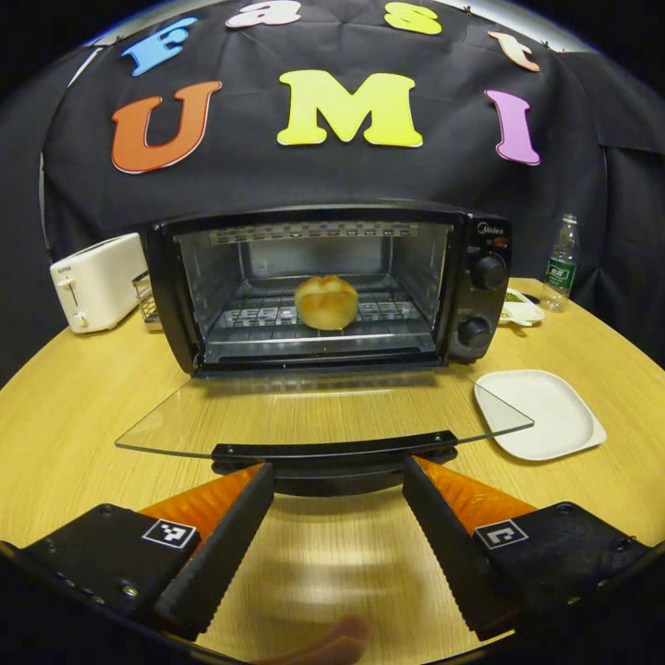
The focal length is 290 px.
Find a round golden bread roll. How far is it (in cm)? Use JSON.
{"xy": [324, 296], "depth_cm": 28.0}
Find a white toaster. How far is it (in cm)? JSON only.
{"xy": [99, 312], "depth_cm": 36.7}
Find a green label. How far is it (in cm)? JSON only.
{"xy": [558, 275], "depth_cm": 40.4}
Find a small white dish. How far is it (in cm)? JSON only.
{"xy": [566, 430], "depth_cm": 20.8}
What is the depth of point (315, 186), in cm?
53.8
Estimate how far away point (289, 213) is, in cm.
20.2
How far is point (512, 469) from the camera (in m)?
0.19
